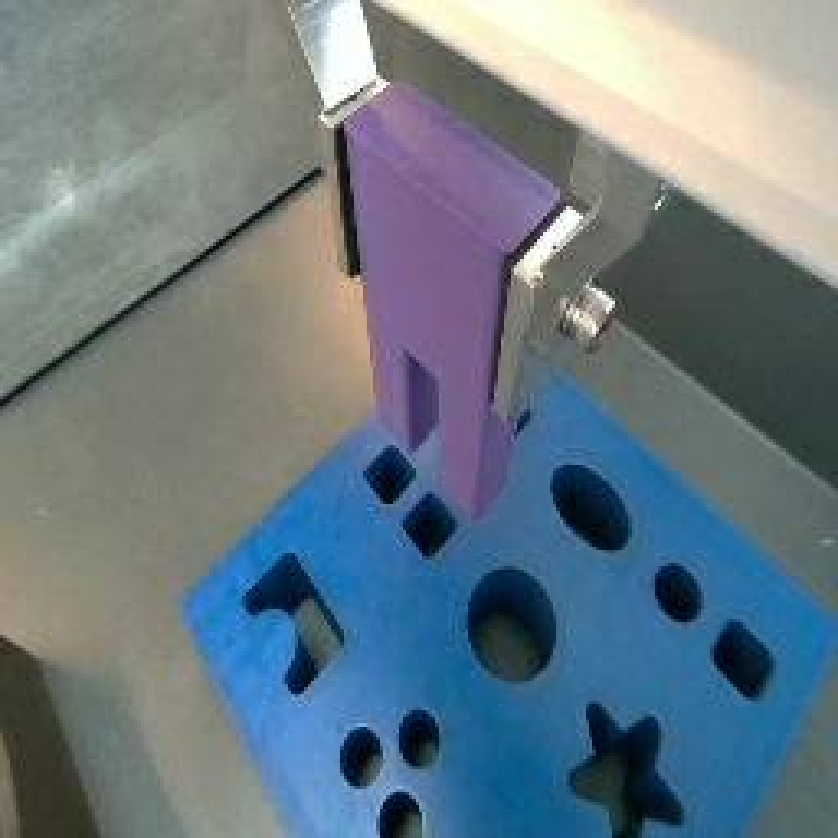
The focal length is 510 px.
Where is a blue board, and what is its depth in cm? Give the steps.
Pixel: (486, 679)
Edge pixels: (184, 608), (819, 608)
Size in the image = 819 - 184 = 635 px
Physical size ~ 30.5 cm
Distance = focal length * physical size / size in the image = 510 * 30.5 / 635 = 24.5 cm
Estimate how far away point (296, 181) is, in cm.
48.9
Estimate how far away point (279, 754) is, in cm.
22.2
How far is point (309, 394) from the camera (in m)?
0.375
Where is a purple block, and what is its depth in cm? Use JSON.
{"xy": [443, 214], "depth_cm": 11.1}
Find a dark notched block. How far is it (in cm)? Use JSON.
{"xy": [40, 797], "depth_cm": 22.8}
